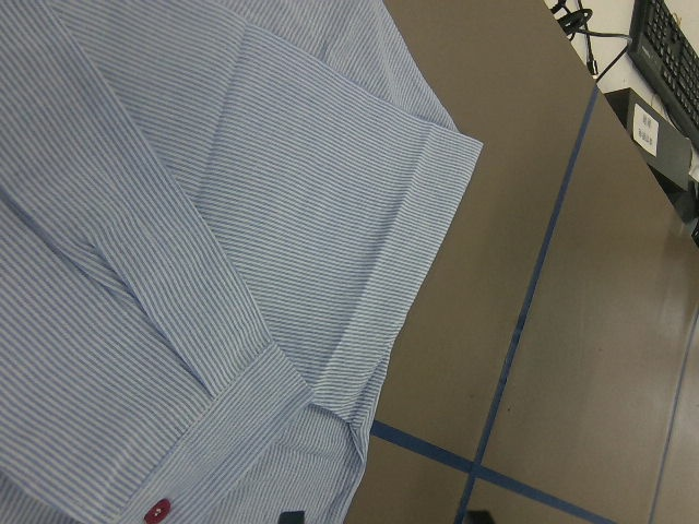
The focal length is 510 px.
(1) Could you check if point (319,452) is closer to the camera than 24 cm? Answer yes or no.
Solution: No
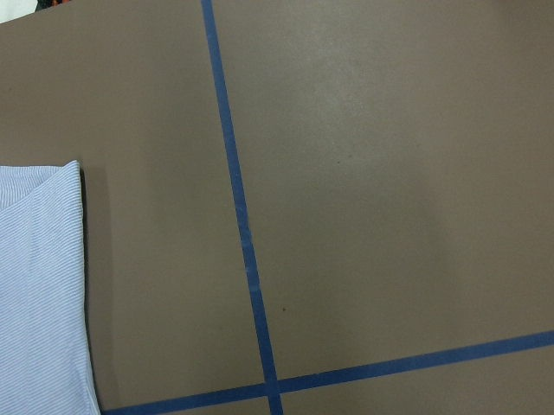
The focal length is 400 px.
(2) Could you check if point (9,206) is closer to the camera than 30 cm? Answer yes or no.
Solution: No
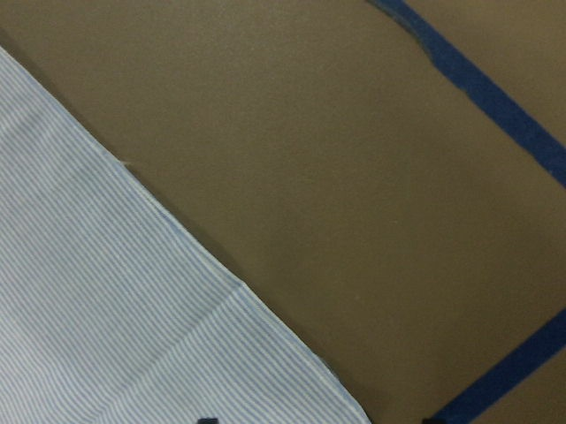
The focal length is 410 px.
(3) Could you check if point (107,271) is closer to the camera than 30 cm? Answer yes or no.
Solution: Yes
